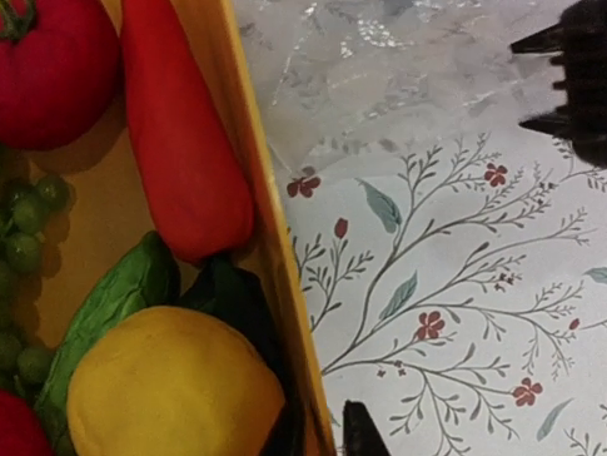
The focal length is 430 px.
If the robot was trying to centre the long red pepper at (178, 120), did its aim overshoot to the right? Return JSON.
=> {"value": "yes"}
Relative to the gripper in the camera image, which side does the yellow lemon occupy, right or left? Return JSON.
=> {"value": "left"}
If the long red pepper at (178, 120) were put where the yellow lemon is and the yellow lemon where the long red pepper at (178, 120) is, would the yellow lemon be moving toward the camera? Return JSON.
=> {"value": "no"}
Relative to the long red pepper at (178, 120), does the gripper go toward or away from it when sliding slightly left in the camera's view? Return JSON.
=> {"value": "toward"}
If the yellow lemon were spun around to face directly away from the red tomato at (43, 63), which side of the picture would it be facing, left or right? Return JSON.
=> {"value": "right"}
